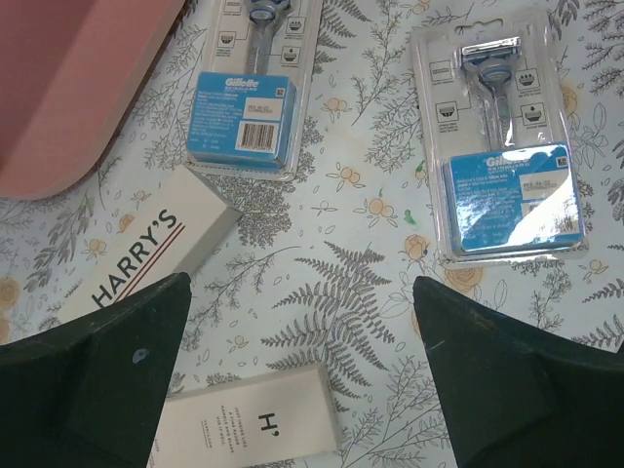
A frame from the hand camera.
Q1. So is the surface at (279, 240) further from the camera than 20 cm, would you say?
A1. Yes

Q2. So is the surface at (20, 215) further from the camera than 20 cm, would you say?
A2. Yes

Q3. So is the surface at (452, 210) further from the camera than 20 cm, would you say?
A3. Yes

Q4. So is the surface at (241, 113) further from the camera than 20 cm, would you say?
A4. Yes

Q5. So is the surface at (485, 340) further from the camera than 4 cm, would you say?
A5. Yes

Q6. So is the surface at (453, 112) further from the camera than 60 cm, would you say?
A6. No

